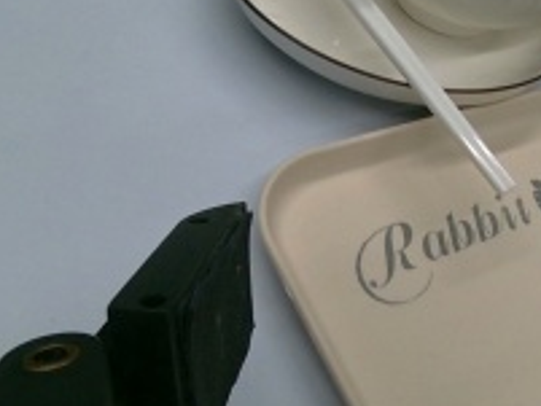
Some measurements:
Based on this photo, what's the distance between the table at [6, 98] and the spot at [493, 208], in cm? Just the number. 19.8
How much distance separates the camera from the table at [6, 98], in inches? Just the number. 9.8
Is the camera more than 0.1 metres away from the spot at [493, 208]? Yes
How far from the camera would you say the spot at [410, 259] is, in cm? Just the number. 21.5
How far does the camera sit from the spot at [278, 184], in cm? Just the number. 21.9
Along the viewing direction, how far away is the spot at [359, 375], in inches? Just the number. 7.3
